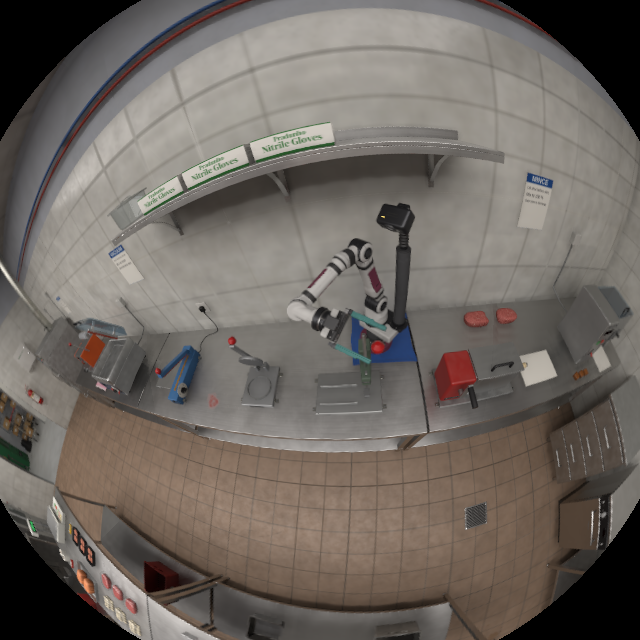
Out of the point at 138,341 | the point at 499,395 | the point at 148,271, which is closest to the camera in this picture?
the point at 499,395

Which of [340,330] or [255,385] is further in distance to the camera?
[255,385]

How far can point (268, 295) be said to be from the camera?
47.60 inches

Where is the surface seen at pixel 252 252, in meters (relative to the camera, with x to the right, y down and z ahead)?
(-0.325, -0.325, 0.998)

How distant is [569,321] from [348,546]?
2143mm

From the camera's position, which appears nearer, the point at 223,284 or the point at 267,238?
the point at 267,238

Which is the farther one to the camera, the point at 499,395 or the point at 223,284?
the point at 223,284

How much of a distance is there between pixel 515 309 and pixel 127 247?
2.48 m

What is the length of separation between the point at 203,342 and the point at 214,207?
95.0 cm

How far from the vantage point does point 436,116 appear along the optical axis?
47.0 centimetres

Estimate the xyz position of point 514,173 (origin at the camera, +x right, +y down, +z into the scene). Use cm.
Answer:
(84.7, -63.8, 53.7)

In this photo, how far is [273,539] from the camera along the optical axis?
109.9 centimetres

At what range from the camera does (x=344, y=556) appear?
0.94 meters

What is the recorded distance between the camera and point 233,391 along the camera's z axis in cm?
110.1

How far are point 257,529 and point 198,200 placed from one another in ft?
7.44

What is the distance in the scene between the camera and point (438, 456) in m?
1.34

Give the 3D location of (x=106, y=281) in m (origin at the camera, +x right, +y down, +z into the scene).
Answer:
(-1.684, -0.304, 1.143)

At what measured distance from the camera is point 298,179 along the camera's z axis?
0.73 metres

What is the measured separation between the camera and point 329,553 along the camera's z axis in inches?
38.54

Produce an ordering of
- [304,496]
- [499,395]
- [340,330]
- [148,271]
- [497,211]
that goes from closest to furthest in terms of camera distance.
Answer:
1. [340,330]
2. [497,211]
3. [499,395]
4. [148,271]
5. [304,496]

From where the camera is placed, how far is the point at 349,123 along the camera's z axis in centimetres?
55.0

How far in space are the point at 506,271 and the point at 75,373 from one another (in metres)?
4.57

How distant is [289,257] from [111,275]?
4.628 ft
